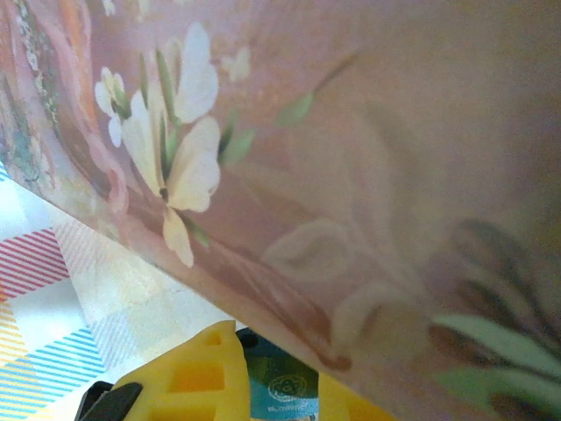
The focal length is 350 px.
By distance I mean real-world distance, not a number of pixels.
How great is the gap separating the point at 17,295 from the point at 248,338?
59.4 cm

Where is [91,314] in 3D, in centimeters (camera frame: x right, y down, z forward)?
(-26.0, 14.5, 48.1)

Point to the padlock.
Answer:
(283,375)

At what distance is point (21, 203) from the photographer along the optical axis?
53.8 centimetres

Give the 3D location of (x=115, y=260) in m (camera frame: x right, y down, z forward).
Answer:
(-0.161, 0.049, 0.343)

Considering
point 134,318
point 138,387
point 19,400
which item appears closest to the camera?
point 138,387

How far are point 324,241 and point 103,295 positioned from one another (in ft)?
1.387

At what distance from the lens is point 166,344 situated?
1.022ft

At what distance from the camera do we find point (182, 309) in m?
0.264

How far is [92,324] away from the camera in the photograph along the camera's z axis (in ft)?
1.624

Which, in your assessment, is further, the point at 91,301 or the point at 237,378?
the point at 91,301

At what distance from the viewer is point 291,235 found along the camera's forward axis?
2.40 inches

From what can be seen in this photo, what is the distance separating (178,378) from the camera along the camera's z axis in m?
0.065

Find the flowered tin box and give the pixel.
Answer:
[351,158]

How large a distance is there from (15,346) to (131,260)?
36.2 cm

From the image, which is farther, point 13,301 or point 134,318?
point 13,301

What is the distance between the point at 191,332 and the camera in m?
0.266

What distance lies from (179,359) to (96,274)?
388 millimetres

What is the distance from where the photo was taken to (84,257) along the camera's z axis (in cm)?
42.2
